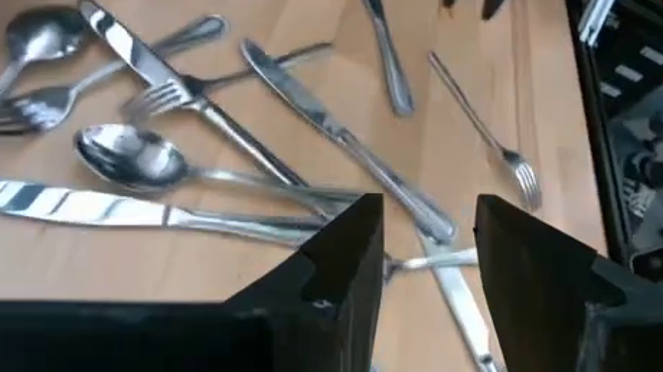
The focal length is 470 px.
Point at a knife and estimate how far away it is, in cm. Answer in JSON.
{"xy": [431, 218], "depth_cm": 33.7}
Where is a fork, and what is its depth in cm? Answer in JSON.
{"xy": [30, 113], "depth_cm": 26.1}
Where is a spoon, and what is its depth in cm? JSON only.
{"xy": [130, 156], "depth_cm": 25.9}
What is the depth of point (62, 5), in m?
0.308
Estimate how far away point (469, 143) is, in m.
0.399
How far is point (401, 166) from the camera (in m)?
0.355
